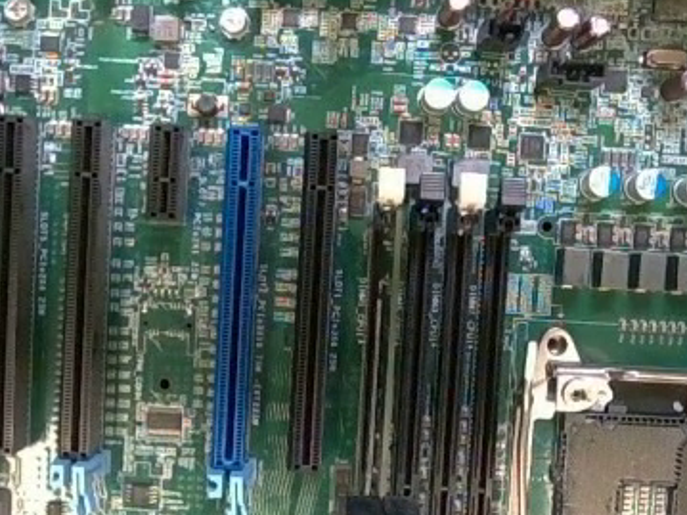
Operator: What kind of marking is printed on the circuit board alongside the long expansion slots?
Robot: Small pale lettering is printed on the circuit board alongside the slots.
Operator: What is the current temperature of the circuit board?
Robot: The temperature of the circuit board cannot be determined from the photo.
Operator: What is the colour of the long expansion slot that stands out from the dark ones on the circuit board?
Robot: The long expansion slot that stands out is blue.
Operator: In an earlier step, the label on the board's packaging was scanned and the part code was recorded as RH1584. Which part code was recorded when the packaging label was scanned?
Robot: The recorded part code was RH1584.
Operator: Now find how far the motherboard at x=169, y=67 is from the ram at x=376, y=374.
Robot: roughly 3.9 in
